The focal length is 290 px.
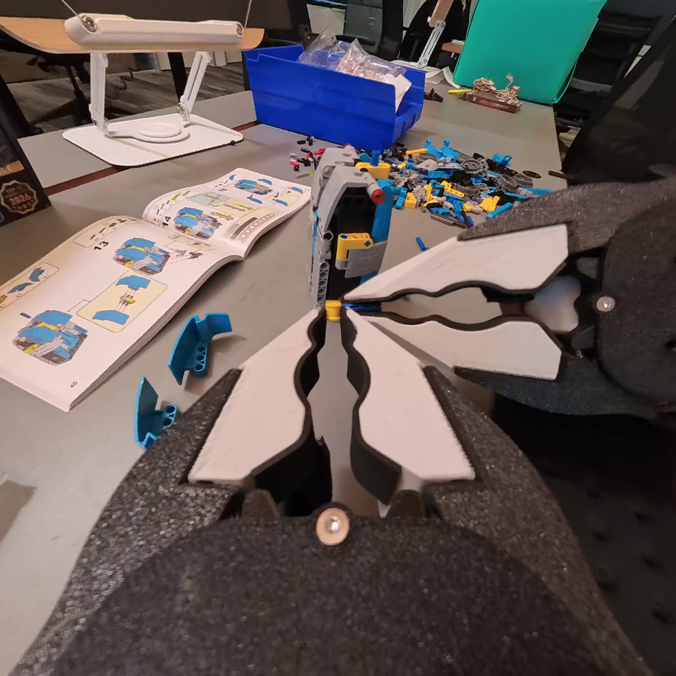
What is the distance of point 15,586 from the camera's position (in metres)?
0.127

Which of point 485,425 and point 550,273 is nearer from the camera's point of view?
point 485,425

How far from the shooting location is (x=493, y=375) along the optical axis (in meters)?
0.132

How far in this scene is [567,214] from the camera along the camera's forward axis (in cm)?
11.6

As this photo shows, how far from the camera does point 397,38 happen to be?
2712mm

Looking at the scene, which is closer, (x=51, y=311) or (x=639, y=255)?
(x=639, y=255)

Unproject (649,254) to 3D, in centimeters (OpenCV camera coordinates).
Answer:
(11.1, -3.0, 10.5)

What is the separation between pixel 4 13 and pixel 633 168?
1519mm

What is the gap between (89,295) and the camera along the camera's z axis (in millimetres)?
226

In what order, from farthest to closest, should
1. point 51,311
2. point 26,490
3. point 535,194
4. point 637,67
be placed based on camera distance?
point 637,67, point 535,194, point 51,311, point 26,490

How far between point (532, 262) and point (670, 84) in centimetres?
150.9

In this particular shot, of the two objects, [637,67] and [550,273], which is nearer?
[550,273]

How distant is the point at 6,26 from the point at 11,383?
32.8 centimetres

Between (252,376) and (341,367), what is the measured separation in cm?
13.6

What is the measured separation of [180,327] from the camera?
22.9 centimetres

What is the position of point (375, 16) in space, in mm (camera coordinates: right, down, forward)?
(594, -5120, 4645)

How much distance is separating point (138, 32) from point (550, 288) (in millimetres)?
475

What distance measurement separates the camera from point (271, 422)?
76 millimetres

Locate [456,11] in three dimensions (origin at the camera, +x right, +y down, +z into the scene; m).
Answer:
(0.919, -2.536, 2.267)

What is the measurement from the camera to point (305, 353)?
0.331ft

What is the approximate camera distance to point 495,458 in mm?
68

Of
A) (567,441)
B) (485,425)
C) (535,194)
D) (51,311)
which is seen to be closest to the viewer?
(485,425)

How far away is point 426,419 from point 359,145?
0.587 m
